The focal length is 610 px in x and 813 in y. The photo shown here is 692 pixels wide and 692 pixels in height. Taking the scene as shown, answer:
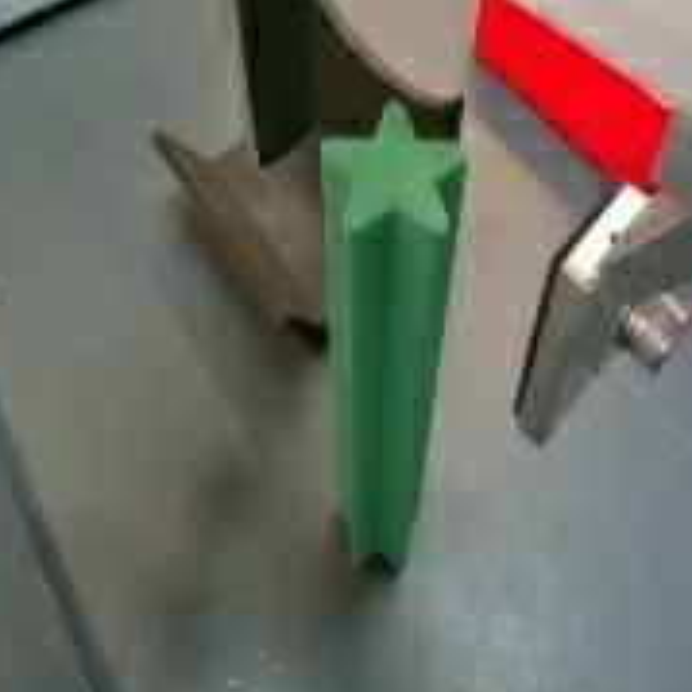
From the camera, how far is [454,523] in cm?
26.0

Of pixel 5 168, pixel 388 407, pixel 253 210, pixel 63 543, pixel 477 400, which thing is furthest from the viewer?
pixel 5 168

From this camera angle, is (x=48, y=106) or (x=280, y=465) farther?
(x=48, y=106)

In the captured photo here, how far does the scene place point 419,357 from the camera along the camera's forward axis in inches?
6.24

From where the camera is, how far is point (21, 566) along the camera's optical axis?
0.780 feet

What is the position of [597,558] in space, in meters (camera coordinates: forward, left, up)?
(0.251, -0.108, -0.068)

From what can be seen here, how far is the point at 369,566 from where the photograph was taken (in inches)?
9.96

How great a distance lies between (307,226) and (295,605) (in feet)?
0.51

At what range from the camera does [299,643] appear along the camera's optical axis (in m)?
0.24

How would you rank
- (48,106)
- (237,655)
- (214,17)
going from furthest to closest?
(214,17), (48,106), (237,655)

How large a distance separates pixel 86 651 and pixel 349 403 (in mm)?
145

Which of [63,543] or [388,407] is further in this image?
[63,543]

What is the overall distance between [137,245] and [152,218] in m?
0.02

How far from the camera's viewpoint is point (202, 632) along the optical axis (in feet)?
0.80

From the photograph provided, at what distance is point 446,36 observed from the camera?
1.369 feet

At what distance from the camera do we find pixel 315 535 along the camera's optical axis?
260mm

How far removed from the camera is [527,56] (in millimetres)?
368

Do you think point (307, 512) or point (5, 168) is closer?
point (307, 512)

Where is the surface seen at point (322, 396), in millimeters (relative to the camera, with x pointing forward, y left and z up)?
(291, 11, -18)

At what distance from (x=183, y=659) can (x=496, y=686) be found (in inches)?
4.87

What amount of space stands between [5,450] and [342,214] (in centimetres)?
21.4

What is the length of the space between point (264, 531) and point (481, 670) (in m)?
0.10

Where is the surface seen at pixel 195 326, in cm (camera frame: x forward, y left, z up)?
(31.1, 7.6, 0.7)
